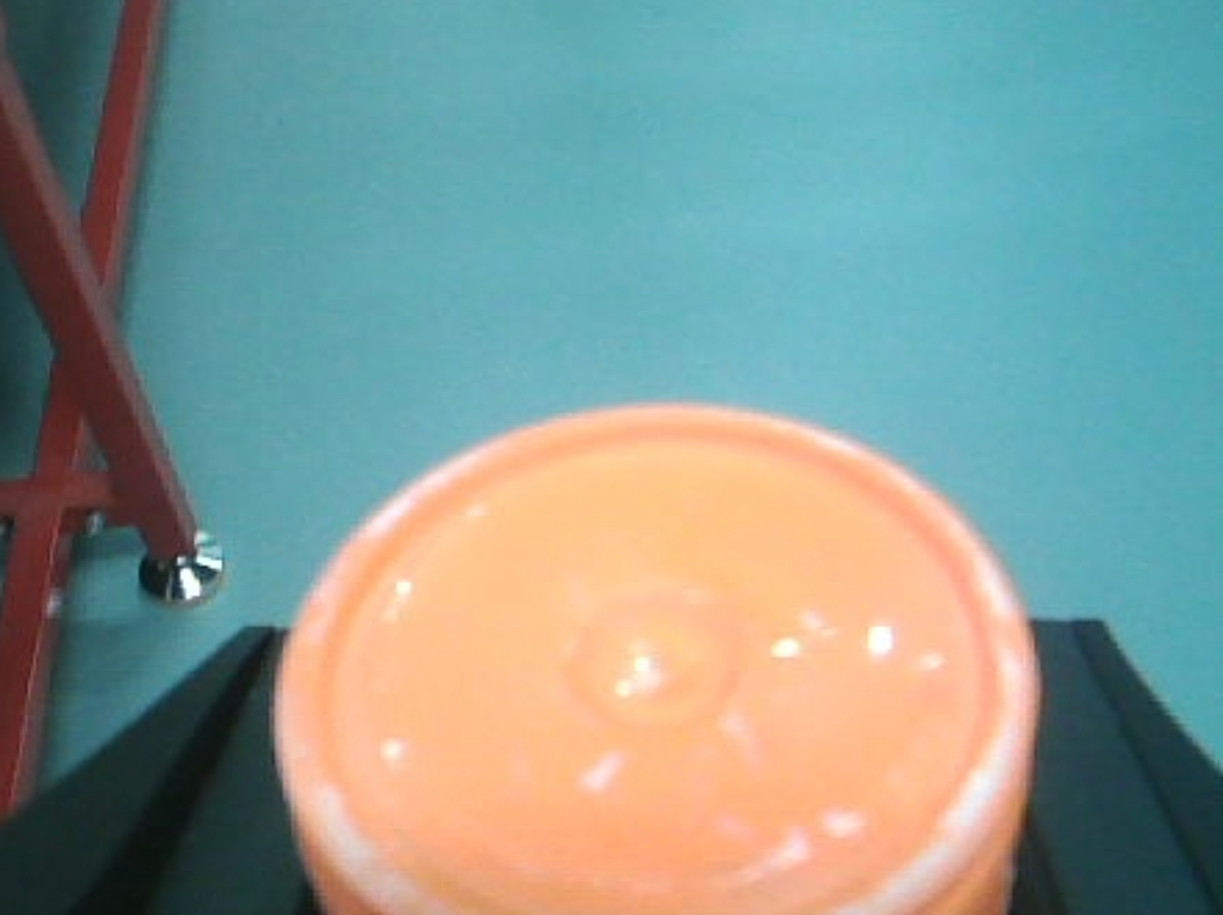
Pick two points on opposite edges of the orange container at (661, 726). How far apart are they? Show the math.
True size ≈ 5.2 cm
Edges: (275, 726), (1035, 726)
Apparent size = 1035 - 275 = 760 px
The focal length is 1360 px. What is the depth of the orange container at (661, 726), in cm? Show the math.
Distance from the camera = focal length * true size / apparent size = 1360 * 5.2 / 760 = 9.3 cm
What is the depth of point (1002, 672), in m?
0.10
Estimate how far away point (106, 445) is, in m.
1.15
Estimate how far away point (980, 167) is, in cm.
175.1
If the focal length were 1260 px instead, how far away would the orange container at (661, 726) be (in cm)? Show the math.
Distance from the camera = focal length * true size / apparent size = 1260 * 5.2 / 760 = 8.6 cm
